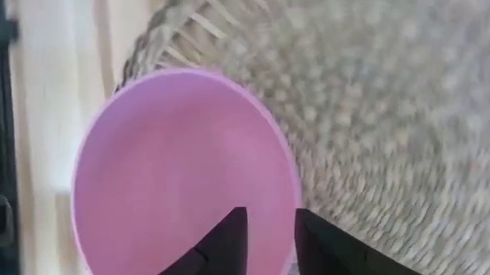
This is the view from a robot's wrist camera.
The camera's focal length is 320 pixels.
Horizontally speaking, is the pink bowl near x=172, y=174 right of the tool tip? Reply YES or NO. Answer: NO
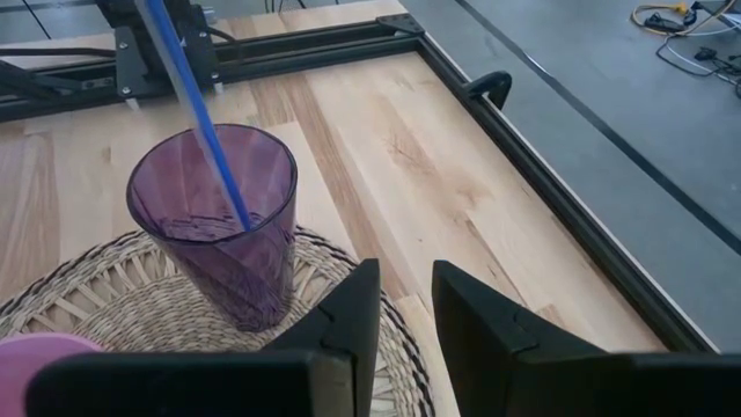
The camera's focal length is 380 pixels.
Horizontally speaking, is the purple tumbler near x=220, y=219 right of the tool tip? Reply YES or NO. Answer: NO
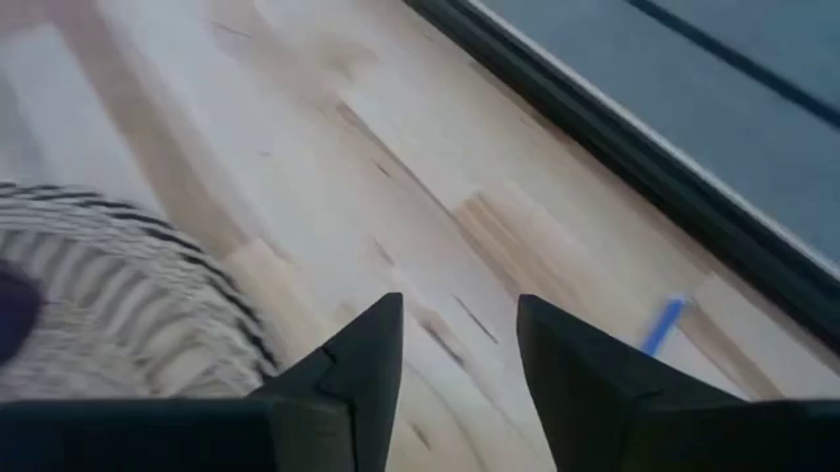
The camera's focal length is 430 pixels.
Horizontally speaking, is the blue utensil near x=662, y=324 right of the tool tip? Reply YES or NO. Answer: YES
